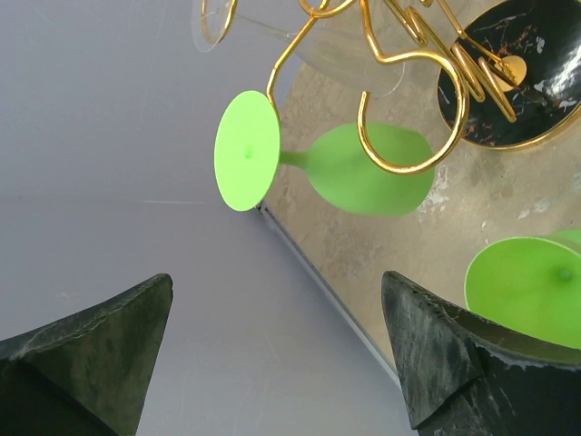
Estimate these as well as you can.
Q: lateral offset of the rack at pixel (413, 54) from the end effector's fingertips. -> From here, 5.6 centimetres right.
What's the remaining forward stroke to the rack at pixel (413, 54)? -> The rack at pixel (413, 54) is 6.2 centimetres ahead.
